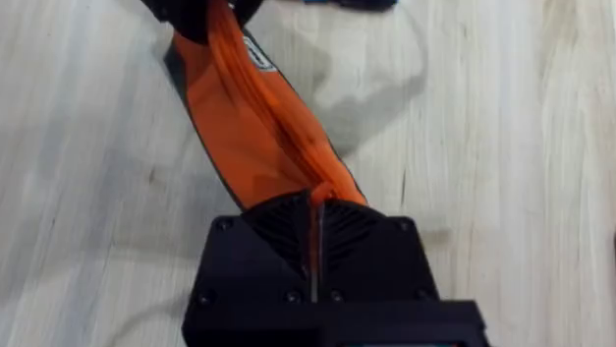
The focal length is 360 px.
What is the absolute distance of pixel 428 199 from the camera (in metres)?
0.320

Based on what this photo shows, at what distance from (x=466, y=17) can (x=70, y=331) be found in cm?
44.4

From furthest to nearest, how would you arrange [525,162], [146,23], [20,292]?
[525,162]
[146,23]
[20,292]

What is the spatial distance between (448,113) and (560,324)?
21.1 centimetres

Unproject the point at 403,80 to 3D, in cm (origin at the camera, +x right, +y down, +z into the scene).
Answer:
(9.1, -8.9, 34.0)

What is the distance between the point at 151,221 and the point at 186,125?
0.274ft

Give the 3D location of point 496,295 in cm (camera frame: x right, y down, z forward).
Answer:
(16.4, 10.6, 31.2)

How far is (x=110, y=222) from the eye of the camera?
11.06 inches

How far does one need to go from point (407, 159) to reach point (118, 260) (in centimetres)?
25.2

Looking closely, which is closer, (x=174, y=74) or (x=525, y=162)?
(x=174, y=74)

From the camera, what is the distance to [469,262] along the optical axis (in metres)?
0.314

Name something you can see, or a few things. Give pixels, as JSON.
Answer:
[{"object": "bag", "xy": [247, 125]}]

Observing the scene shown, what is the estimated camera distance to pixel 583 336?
12.42 inches

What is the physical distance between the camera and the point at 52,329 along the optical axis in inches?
10.31

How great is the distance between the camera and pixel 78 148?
28.8cm

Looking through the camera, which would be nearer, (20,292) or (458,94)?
(20,292)

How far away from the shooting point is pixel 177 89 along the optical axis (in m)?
0.307

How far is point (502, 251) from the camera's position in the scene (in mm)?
320
